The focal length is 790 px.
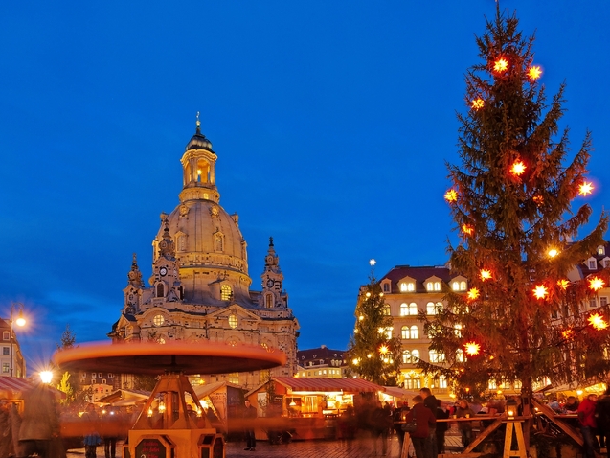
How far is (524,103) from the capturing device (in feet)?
72.5

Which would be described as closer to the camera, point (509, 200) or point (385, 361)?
point (509, 200)

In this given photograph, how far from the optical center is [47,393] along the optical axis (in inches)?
525

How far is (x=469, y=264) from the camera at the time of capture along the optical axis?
21.6 metres

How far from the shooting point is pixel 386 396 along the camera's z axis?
54.8 m

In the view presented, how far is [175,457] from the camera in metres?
17.5

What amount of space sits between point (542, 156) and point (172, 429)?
1179cm

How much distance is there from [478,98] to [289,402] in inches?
945

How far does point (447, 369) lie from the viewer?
22.6 meters

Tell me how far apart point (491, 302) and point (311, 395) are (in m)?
23.3

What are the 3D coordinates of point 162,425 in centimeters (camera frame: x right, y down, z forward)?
(-339, 468, 1854)

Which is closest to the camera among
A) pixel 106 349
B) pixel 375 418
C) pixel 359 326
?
pixel 106 349

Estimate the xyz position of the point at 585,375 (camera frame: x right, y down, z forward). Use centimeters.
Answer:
(718, 375, 2069)

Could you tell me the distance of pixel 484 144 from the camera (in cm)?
2215

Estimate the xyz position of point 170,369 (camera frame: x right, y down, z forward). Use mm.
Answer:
(-3398, 3558, 19792)

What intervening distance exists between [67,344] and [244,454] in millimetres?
33857

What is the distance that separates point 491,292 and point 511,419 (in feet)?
13.3

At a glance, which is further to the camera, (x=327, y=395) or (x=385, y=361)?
(x=385, y=361)

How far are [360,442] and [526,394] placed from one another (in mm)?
6545

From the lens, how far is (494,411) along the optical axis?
76.8ft

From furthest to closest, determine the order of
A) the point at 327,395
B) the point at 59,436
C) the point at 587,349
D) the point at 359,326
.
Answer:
the point at 359,326
the point at 327,395
the point at 587,349
the point at 59,436

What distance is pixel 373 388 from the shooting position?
42.8 metres

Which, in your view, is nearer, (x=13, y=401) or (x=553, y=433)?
(x=13, y=401)
